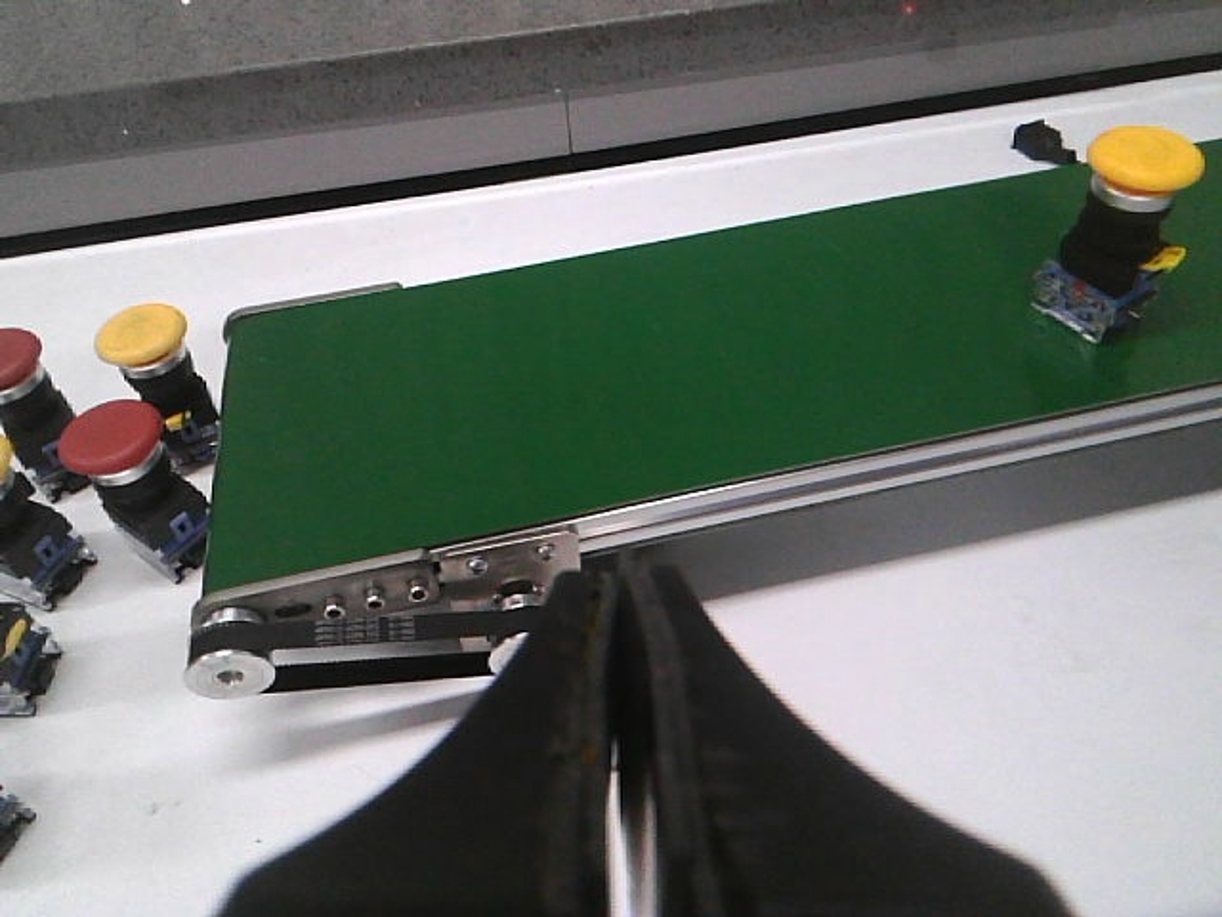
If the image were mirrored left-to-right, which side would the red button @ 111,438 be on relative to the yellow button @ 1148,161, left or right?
right
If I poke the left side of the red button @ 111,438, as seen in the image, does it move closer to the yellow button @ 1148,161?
yes
